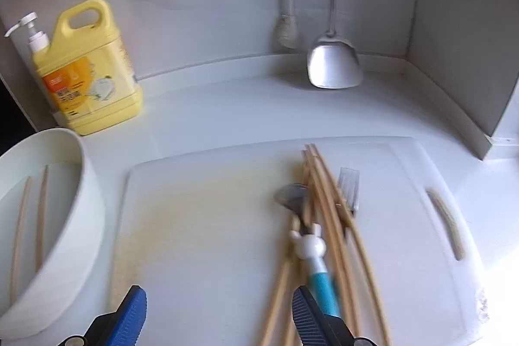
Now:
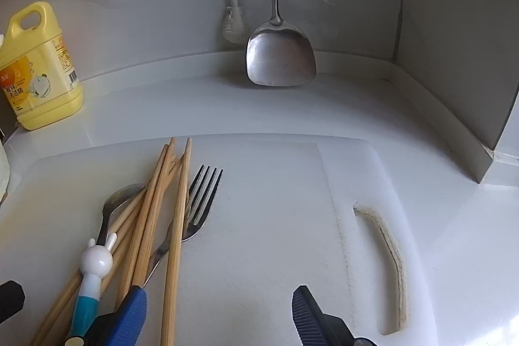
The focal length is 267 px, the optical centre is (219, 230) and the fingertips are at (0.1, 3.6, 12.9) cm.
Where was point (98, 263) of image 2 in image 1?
[318, 247]
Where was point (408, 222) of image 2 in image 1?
[454, 199]
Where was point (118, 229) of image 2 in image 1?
[313, 220]
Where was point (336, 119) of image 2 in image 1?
[386, 118]
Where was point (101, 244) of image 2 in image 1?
[310, 233]
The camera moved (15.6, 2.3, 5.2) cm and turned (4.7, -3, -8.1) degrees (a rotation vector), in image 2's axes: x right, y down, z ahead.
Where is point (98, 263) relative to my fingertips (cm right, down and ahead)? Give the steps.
Match in image 1: (318, 247)
Lens distortion: too large to triangulate
Depth ~ 14.3 cm
Right of the camera ~ -7.0 cm
Down from the camera ~ 1.9 cm
From the fingertips = (right, down, depth) - fingertips = (-7.0, 1.9, 14.3) - (0.1, 3.6, 12.9) = (-7.1, -1.7, 1.4) cm
Between the fingers? no
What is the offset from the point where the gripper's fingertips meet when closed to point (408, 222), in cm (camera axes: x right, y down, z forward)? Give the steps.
Match in image 1: (454, 199)
Lens distortion: too large to triangulate
Depth ~ 17.5 cm
Right of the camera ~ 15.1 cm
Down from the camera ~ -0.7 cm
From the fingertips = (right, down, depth) - fingertips = (15.1, -0.7, 17.5) - (0.1, 3.6, 12.9) = (15.0, -4.3, 4.6) cm
Between the fingers? no
